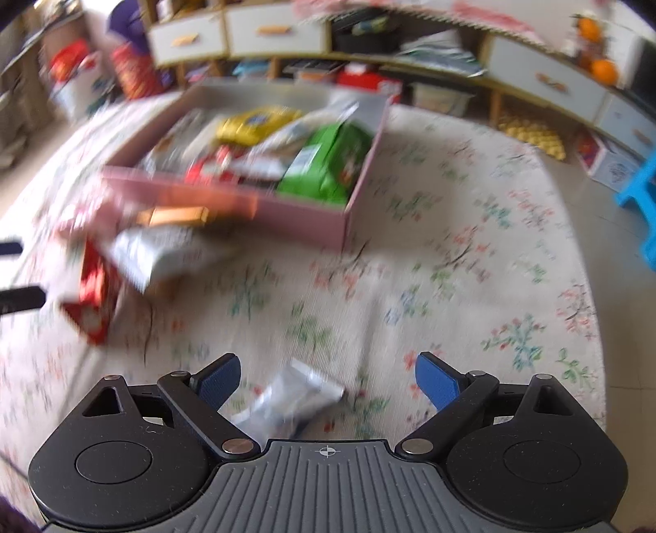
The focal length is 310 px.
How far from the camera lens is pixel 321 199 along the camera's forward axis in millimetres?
208

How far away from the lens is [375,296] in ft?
0.683

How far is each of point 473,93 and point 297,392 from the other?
111.3 centimetres

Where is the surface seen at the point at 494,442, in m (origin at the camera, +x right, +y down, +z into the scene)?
(0.036, 0.034, 0.053)

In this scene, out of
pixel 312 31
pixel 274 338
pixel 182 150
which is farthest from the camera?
pixel 312 31

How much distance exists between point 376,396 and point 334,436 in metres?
0.034

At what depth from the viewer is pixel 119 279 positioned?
199 millimetres

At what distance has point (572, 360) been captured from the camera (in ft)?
0.562

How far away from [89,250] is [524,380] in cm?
32.3

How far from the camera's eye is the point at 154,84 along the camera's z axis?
3.574 ft

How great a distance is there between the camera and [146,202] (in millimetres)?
245

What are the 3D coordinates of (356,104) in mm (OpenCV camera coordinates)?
(31, -204, 307)

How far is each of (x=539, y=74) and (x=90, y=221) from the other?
119.5cm

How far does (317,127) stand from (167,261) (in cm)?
17.9

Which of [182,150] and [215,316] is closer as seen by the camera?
[215,316]

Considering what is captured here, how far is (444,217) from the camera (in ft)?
0.816

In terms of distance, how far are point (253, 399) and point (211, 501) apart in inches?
5.40

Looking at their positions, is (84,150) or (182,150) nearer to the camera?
(182,150)

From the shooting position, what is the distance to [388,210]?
251 mm

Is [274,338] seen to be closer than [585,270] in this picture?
Yes

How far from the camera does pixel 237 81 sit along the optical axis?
313mm

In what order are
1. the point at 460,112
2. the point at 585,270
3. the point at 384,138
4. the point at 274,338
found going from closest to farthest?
1. the point at 274,338
2. the point at 585,270
3. the point at 384,138
4. the point at 460,112

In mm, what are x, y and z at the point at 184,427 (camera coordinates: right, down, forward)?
(-37, 37, 65)
